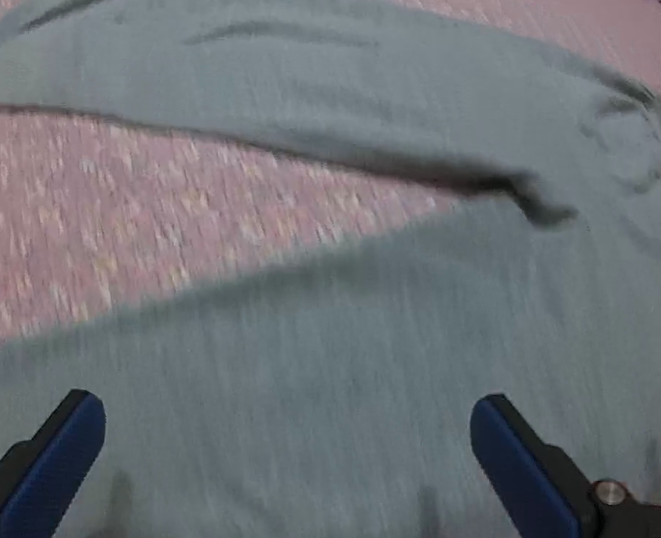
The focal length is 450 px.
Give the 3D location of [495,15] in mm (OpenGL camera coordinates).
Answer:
(167, 245, -363)

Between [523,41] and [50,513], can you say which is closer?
[50,513]

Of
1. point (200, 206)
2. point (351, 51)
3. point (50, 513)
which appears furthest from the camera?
point (351, 51)

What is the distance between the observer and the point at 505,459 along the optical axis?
0.285 feet

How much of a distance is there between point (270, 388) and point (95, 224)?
0.111m

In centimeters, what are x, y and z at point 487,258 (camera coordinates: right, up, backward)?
(7.5, 0.5, -20.2)

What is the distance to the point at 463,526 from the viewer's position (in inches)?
5.68

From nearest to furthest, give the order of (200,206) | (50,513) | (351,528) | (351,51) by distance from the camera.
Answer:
(50,513) → (351,528) → (200,206) → (351,51)

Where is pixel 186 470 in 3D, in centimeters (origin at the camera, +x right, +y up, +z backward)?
(-5.1, -7.3, -14.2)

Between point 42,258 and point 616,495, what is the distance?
0.222m

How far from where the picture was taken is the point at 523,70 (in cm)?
30.8

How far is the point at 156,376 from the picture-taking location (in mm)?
157

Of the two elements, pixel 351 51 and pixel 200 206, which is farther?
pixel 351 51

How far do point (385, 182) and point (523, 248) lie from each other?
0.257ft

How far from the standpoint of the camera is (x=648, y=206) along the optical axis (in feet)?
0.834

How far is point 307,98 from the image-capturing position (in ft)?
0.797

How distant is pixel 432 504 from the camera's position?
0.147m

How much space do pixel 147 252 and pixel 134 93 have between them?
0.363ft

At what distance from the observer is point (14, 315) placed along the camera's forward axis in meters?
0.158

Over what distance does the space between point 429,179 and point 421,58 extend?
11.9cm

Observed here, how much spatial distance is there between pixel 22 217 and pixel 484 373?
0.751ft

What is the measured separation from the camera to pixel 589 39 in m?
0.394
